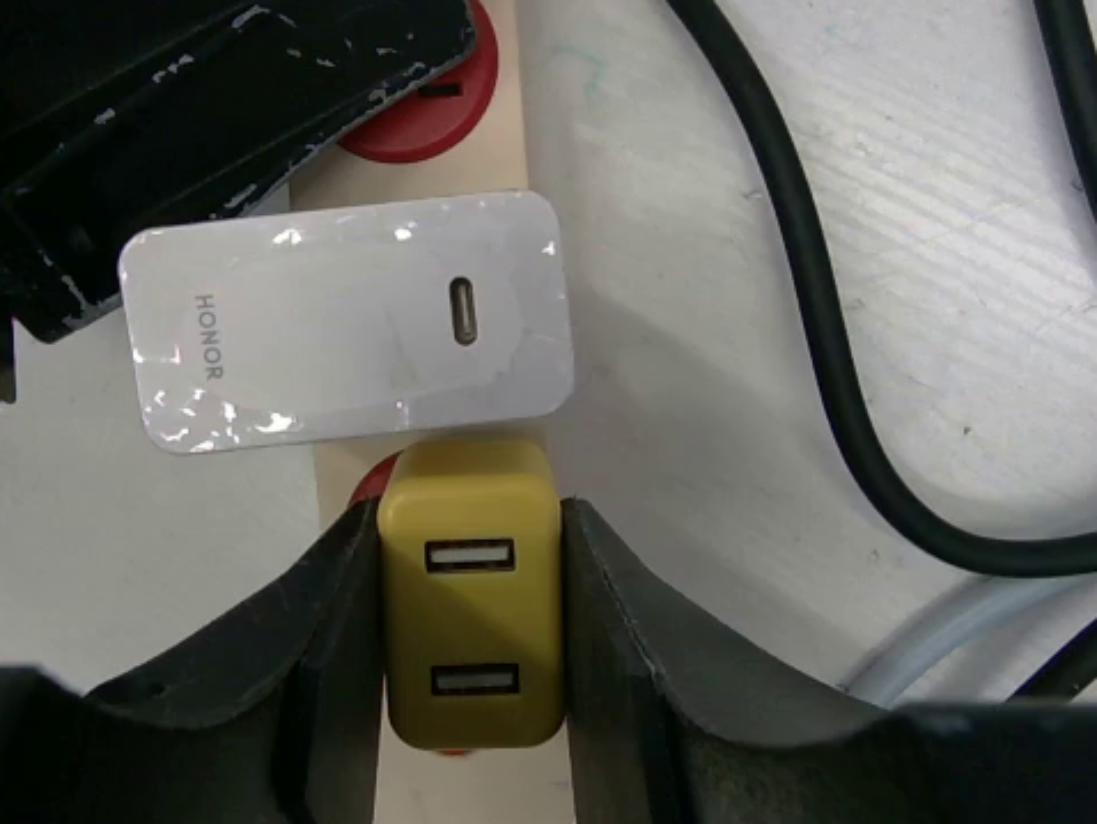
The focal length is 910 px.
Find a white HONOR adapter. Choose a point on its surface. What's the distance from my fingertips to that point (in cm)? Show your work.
Where the fingertips would meet: at (473, 522), depth ≈ 14.9 cm
White HONOR adapter: at (363, 320), depth ≈ 11.3 cm
Ahead = object depth − fingertip depth = 11.3 − 14.9 = -3.6 cm
Right of the fingertips ≈ -1.3 cm
Down from the fingertips ≈ -3.0 cm
Total distance = √(ahead² + right² + down²) = √((-3.6)² + (-1.3)² + (-3.0)²) = 4.9 cm
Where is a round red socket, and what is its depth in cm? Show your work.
Position in the image: (430, 122)
Edges: (385, 161), (492, 29)
Size in the image = √((492 − 385)² + (161 − 29)²) = 170 px
True size ≈ 3.0 cm
Depth = focal length × true size / size in the image = 910 × 3.0 / 170 = 16.1 cm
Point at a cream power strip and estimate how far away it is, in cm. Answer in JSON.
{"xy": [487, 802], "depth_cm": 17.3}
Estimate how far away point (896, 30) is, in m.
0.17
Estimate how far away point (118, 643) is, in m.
0.24
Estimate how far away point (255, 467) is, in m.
0.22
